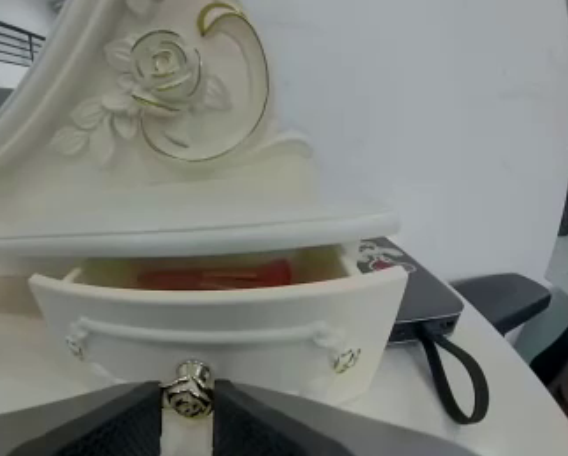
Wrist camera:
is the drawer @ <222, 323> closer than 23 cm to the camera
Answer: yes
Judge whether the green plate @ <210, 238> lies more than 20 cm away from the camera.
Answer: The camera can't see the green plate from here.
